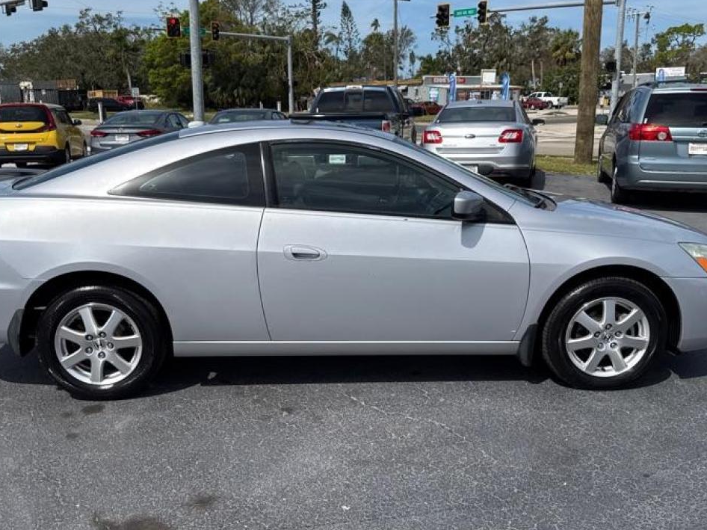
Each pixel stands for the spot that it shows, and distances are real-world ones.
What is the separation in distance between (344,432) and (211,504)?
2.96 ft

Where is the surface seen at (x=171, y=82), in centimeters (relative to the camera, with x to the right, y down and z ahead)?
(-1622, -1621, 6847)

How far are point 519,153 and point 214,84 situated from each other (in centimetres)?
5767

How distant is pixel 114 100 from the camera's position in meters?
69.9

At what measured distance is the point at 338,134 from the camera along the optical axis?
14.1 feet

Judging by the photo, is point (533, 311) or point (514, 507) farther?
point (533, 311)

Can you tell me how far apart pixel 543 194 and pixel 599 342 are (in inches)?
44.0

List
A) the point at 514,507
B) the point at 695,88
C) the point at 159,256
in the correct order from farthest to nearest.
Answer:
1. the point at 695,88
2. the point at 159,256
3. the point at 514,507

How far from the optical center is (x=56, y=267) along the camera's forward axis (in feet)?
13.2

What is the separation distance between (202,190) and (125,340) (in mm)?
915

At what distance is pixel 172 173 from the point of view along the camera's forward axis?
4194mm

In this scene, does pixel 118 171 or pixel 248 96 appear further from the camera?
pixel 248 96

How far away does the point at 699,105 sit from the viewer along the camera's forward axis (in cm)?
1051

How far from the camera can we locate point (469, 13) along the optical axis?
3109 cm

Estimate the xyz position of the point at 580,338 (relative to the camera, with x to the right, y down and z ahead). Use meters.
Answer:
(1.27, 0.41, 4.36)

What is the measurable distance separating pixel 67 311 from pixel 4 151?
1392 cm

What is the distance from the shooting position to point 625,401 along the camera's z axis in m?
4.32

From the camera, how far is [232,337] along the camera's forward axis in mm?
4214

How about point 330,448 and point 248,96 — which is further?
point 248,96

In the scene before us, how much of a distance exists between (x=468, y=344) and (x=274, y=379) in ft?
3.84

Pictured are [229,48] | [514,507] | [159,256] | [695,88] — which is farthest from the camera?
[229,48]

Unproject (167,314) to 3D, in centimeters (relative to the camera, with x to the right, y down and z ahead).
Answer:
(-101, 27, 414)

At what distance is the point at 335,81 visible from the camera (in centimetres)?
7859
